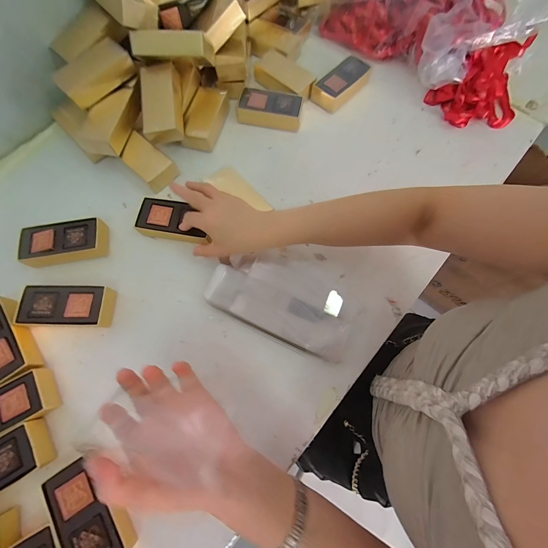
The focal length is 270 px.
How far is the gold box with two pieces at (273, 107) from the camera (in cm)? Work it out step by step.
Endpoints: (237, 104), (300, 114)
Real span: about 12.0 cm
Apparent span = sqrt((300 - 237)^2 + (114 - 104)^2) = 64 px
Depth = focal length * real span / apparent span = 270 * 12.0 / 64 = 50.6 cm
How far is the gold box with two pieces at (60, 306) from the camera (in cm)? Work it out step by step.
Endpoints: (18, 304), (115, 307)
Real span: about 13.8 cm
Apparent span = sqrt((115 - 18)^2 + (307 - 304)^2) = 97 px
Depth = focal length * real span / apparent span = 270 * 13.8 / 97 = 38.4 cm
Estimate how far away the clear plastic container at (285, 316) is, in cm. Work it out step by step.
Endpoints: (214, 271), (348, 335)
Real span: about 21.5 cm
Apparent span = sqrt((348 - 214)^2 + (335 - 271)^2) = 148 px
Depth = focal length * real span / apparent span = 270 * 21.5 / 148 = 39.2 cm
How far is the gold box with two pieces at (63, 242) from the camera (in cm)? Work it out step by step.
Endpoints: (17, 251), (109, 237)
Real span: about 14.3 cm
Apparent span = sqrt((109 - 17)^2 + (251 - 237)^2) = 93 px
Depth = focal length * real span / apparent span = 270 * 14.3 / 93 = 41.5 cm
